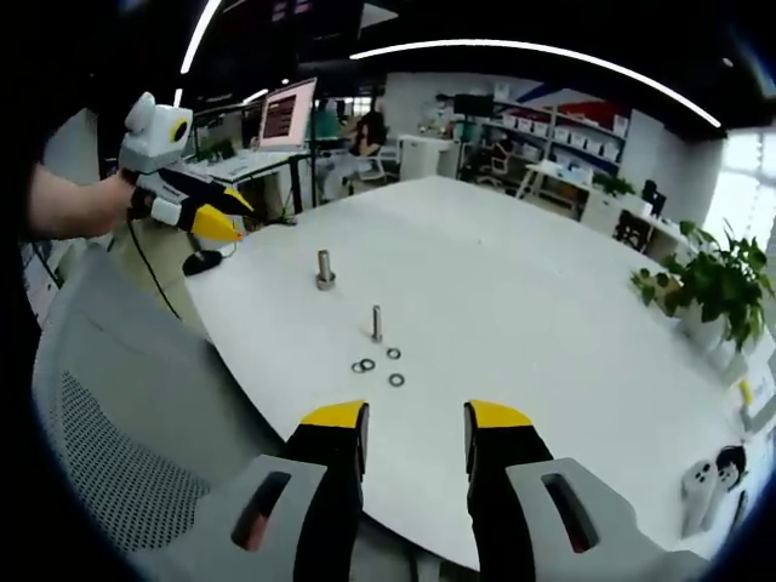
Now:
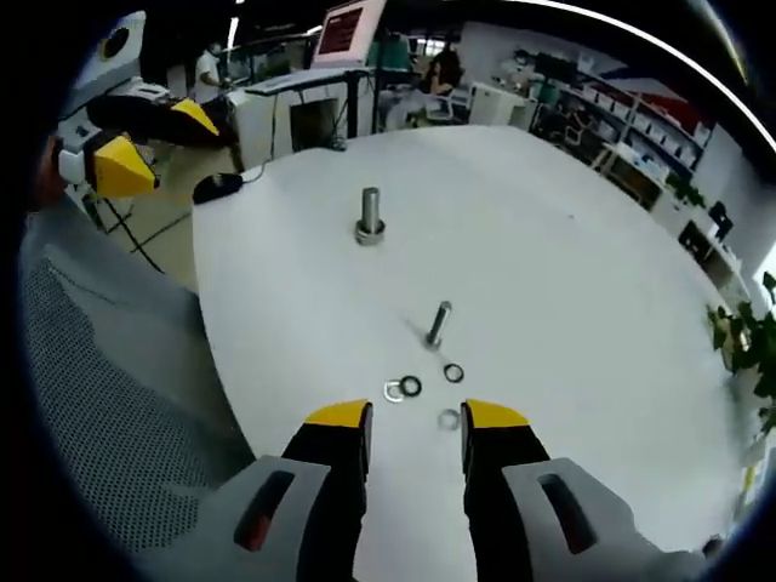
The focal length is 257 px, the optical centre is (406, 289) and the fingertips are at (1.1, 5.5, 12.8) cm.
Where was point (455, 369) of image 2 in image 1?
[395, 351]
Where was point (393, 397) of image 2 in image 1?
[356, 372]
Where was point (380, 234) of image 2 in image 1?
[332, 281]
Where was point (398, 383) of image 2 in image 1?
[358, 364]
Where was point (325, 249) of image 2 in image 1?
[296, 296]
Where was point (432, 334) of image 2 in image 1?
[375, 333]
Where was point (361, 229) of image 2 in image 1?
[320, 280]
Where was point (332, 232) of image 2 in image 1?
[298, 285]
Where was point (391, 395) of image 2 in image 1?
[355, 371]
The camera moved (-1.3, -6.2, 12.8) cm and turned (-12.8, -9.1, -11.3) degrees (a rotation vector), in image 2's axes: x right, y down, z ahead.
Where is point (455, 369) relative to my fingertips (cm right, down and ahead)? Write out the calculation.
In image 1: (395, 351)
Lens distortion: small
With the camera's turn undone = (395, 351) rotated by (12.8, 9.1, 11.3) degrees = (430, 293)
Disparity in y = 293 − 369 = -76 px
Pixels from centre = 293 − 289 = 4 px
Depth = (focal length × move down − pixels from centre × move ahead) / disparity = (257 × (-6.2) − 4 × 12.8) / (-76) = (-1593.4 − 51.2) / (-76) = -1644.6 / (-76) = 21.6 cm
Right of the camera ≈ 4.3 cm
Down from the camera ≈ 7.1 cm
From the fingertips = (right, down, depth) − fingertips = (4.3, 7.1, 21.6) − (1.1, 5.5, 12.8) = (3.2, 1.6, 8.8) cm
Between the fingers? no
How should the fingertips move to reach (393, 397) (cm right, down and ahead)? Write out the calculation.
In image 1: (356, 372)
Lens distortion: small
With the camera's turn undone = (356, 372) rotated by (12.8, 9.1, 11.3) degrees = (390, 304)
Disparity in y = 304 − 397 = -93 px
Pixels from centre = 304 − 289 = 15 px
Depth = (focal length × move down − pixels from centre × move ahead) / disparity = (257 × (-6.2) − 15 × 12.8) / (-93) = (-1593.4 − 192) / (-93) = -1785.4 / (-93) = 19.2 cm
Right of the camera ≈ -1.1 cm
Down from the camera ≈ 8.6 cm
From the fingertips = (right, down, depth) − fingertips = (-1.1, 8.6, 19.2) − (1.1, 5.5, 12.8) = (-2.2, 3.1, 6.4) cm
Between the fingers? no
